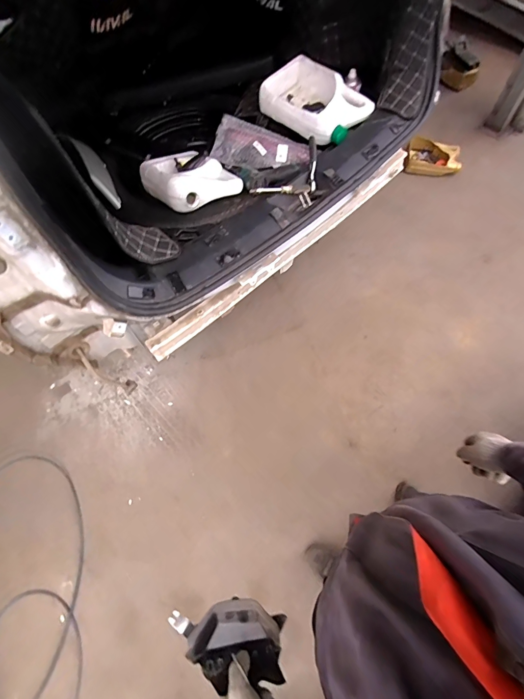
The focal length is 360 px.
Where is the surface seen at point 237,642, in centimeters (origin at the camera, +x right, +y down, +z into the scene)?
(-4.1, 48.1, 58.6)

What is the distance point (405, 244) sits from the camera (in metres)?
1.820

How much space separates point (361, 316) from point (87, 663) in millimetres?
1617

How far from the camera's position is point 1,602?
1180 millimetres

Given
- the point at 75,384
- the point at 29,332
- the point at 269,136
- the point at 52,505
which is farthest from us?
the point at 75,384

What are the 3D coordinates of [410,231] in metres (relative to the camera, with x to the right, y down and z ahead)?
(0.785, -0.622, 1.883)

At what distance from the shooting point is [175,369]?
5.139 ft

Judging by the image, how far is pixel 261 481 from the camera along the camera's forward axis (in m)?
1.369

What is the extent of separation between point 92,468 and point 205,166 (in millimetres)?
1169

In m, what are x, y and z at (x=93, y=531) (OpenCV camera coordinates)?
(-0.616, 0.665, 1.306)

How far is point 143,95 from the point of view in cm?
124.6

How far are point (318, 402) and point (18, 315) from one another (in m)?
1.068

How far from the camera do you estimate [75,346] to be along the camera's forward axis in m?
0.951

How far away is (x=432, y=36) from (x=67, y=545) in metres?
1.975

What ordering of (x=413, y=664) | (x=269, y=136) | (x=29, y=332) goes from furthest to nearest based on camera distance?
(x=269, y=136) > (x=29, y=332) > (x=413, y=664)

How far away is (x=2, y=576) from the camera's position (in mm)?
1203

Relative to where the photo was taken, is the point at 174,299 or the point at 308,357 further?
the point at 308,357

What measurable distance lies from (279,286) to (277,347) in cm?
36.4

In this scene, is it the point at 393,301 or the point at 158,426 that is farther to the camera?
the point at 393,301

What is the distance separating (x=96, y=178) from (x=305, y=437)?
1130mm

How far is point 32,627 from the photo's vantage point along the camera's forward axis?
1166 millimetres

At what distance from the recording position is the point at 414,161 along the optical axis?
6.803 ft
